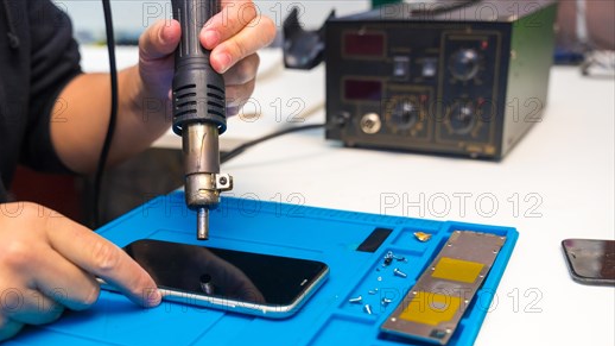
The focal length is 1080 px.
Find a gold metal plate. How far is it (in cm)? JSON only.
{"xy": [445, 288], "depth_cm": 66.7}
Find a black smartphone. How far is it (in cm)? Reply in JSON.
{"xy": [229, 277], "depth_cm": 68.8}
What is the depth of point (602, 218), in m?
0.796
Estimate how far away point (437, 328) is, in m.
0.621
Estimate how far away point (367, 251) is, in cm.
73.0
